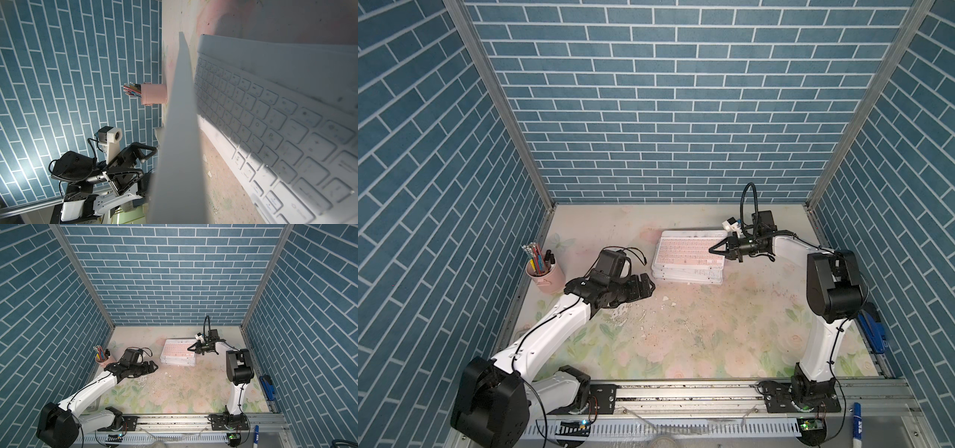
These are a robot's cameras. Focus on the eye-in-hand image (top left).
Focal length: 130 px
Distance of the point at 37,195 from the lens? 685 millimeters
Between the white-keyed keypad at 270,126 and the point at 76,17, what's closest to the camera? The white-keyed keypad at 270,126
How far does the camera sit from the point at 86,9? 524 millimeters
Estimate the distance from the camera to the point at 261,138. 134 millimeters
